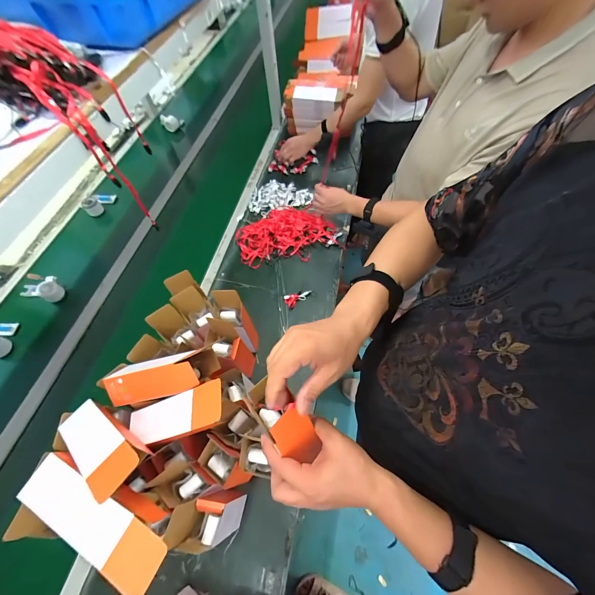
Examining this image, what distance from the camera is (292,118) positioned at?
1185mm

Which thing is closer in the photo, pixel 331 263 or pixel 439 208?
pixel 439 208

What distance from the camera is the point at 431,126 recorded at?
2.188 ft

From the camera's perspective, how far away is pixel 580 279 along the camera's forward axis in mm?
189

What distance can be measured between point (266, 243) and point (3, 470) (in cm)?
92.6

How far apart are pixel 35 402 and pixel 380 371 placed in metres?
0.976

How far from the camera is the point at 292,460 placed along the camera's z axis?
0.344 m

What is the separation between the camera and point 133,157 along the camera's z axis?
1.375 meters

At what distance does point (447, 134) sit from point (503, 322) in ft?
1.855

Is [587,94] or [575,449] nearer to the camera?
[575,449]

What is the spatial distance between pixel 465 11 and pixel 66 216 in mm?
2773

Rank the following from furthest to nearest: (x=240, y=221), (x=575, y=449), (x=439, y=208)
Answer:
(x=240, y=221) → (x=439, y=208) → (x=575, y=449)

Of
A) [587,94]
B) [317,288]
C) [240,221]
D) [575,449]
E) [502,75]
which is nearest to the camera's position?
[575,449]

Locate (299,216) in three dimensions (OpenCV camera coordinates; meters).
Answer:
(0.006, -0.284, 0.979)

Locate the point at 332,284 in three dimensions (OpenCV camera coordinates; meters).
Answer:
(0.111, -0.041, 0.885)

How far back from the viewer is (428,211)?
40.7 centimetres

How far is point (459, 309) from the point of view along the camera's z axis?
302 mm

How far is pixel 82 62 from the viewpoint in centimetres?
50.3

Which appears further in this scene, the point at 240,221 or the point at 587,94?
the point at 240,221

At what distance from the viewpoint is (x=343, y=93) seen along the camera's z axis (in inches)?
41.26

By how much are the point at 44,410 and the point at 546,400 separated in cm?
112.5

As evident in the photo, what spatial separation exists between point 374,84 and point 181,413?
41.28 inches

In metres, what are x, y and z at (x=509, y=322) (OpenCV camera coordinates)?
(0.176, 0.021, 0.232)
